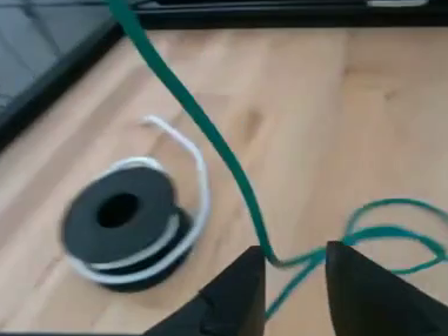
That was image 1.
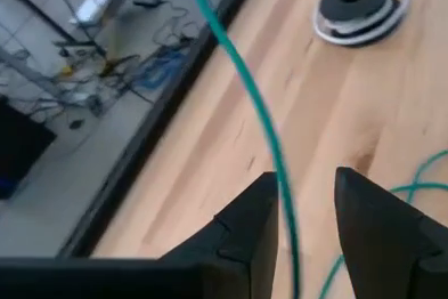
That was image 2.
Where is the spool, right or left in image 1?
left
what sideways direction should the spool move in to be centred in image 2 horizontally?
left
